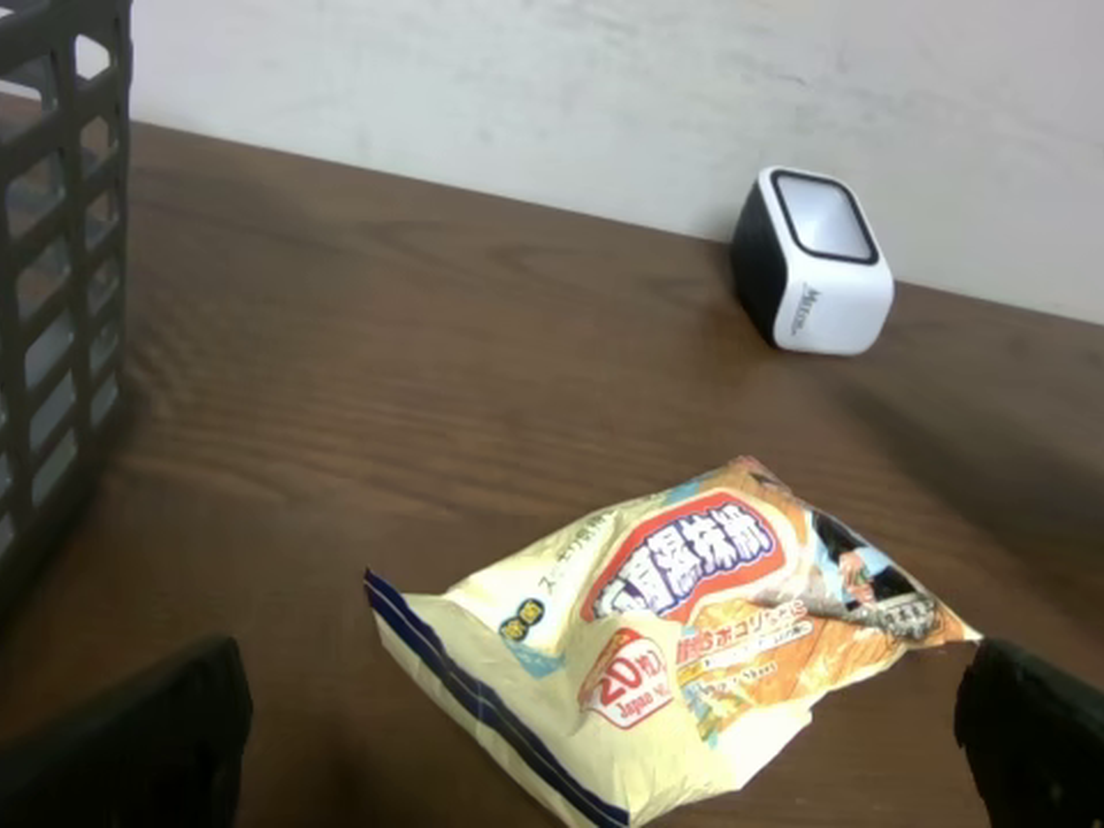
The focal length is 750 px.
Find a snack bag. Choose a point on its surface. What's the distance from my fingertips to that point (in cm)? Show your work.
Where the fingertips would meet: pixel (591, 680), depth ≈ 9.5 cm
Snack bag: pixel (585, 704), depth ≈ 22.7 cm
Ahead = object depth − fingertip depth = 22.7 − 9.5 = 13.2 cm
Right of the fingertips ≈ -0.3 cm
Down from the fingertips ≈ 5.4 cm
Straight-line distance = √(ahead² + right² + down²) = √(13.2² + (-0.3)² + 5.4²) = 14.3 cm
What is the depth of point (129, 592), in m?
0.26
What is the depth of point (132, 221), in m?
0.43
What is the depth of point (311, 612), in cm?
26.8
